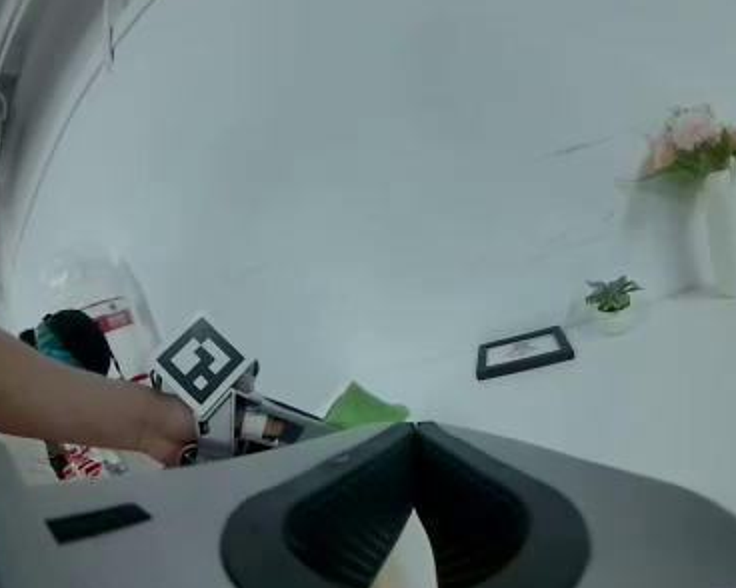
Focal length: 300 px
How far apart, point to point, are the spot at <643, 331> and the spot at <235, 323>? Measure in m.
0.90 m.
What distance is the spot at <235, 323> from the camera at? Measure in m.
0.80 m.
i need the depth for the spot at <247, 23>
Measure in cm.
60 cm.
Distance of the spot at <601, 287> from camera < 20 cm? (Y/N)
N.
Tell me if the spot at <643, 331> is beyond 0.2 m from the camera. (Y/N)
Y.
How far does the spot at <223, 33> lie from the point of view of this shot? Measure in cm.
63 cm.
